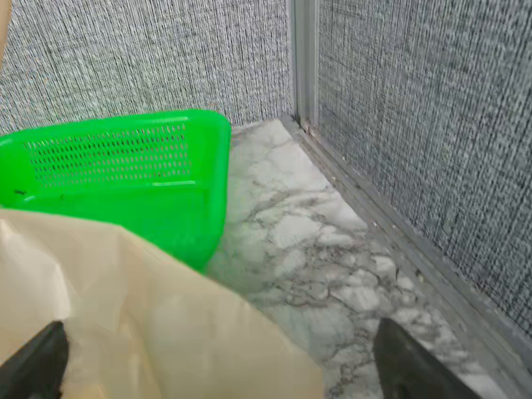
Q1. How far forward is the green basket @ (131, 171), measured from the fingertips along where the gripper points? A rough figure will do. Answer in a sentence.
A1. The fingertips would draw level with the green basket after a forward move of 34 centimetres.

Q2. Which side would I find the green basket on relative to my fingers, left or right? Answer in a sentence.
A2. With the gripper as reference, the green basket sits to the left.

